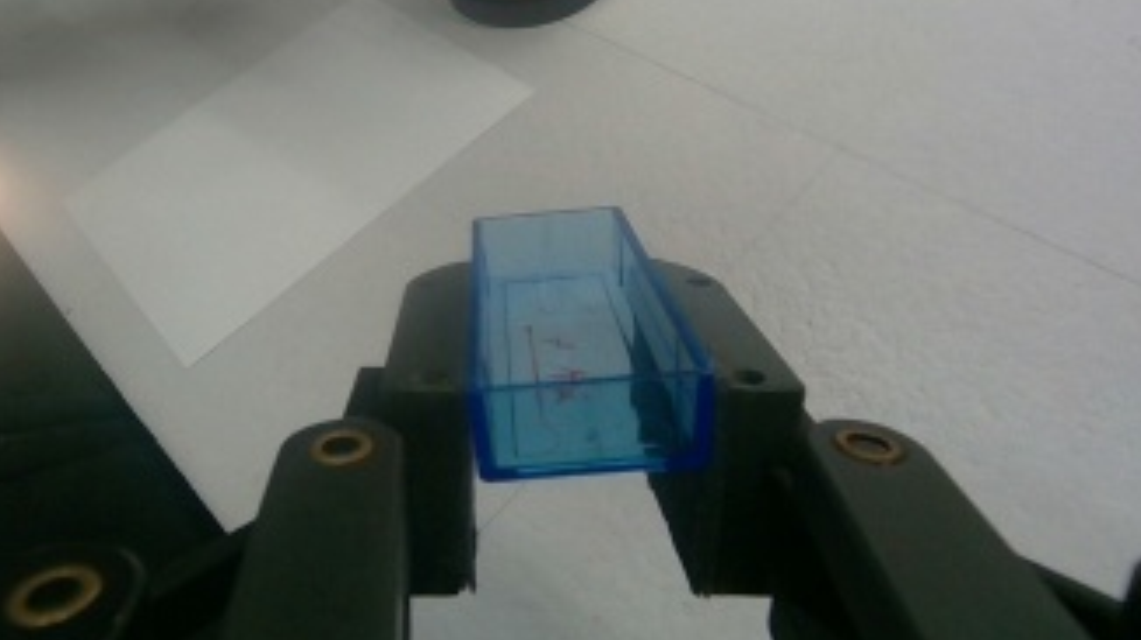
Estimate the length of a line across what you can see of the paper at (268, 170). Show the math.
Actual size ≈ 14.5 cm
Edge pixels: (125, 285), (437, 36)
Apparent size = √((437 - 125)² + (285 - 36)²) = 399 px
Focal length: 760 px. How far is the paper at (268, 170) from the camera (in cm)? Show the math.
Depth = focal length · actual size / apparent size = 760 · 14.5 / 399 = 27.6 cm
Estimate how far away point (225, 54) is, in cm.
31.3
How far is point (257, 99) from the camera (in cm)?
29.3
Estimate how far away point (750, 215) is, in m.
0.22
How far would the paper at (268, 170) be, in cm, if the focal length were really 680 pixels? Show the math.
Depth = focal length · actual size / apparent size = 680 · 14.5 / 399 = 24.7 cm
